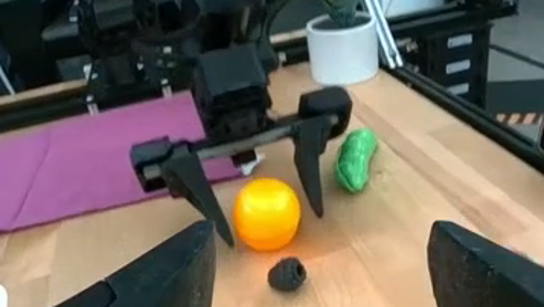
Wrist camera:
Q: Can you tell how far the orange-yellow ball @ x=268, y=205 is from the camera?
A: The camera is 0.377 meters from the orange-yellow ball @ x=268, y=205.
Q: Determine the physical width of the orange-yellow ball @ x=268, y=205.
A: The orange-yellow ball @ x=268, y=205: about 0.050 meters.
